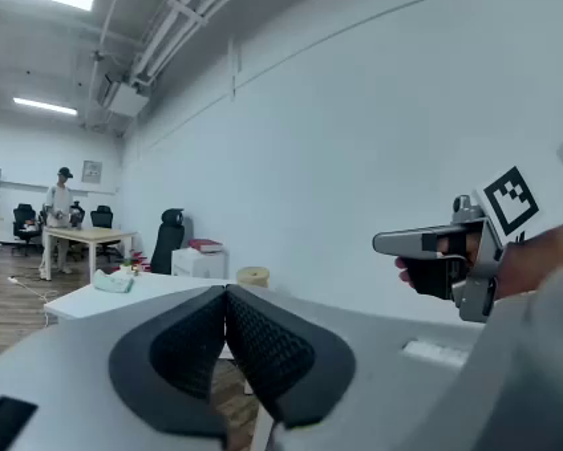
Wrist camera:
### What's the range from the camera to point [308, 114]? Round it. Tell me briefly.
Maybe 1.1 m.

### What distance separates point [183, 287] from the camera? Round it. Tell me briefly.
Estimated at 1.0 m.

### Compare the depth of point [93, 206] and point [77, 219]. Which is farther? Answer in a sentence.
Point [93, 206] is the farther one.

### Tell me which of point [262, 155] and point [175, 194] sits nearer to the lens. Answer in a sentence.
Point [262, 155] is nearer the lens.

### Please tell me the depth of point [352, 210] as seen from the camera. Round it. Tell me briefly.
1.0 m from the camera.

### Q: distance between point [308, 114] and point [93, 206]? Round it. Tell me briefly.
About 5.4 m apart.

